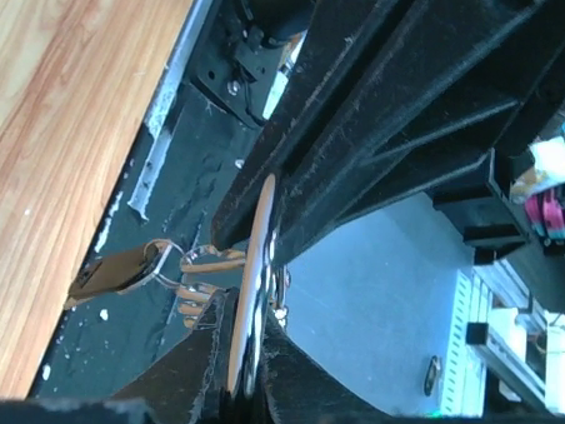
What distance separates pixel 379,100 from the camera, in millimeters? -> 115 millimeters
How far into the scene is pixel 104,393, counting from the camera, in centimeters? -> 28.6 centimeters
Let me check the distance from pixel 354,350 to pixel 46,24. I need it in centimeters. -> 35.7 centimeters
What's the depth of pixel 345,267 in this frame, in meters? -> 0.491 meters
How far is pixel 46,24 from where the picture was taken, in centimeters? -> 29.2 centimeters
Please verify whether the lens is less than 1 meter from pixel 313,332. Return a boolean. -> True
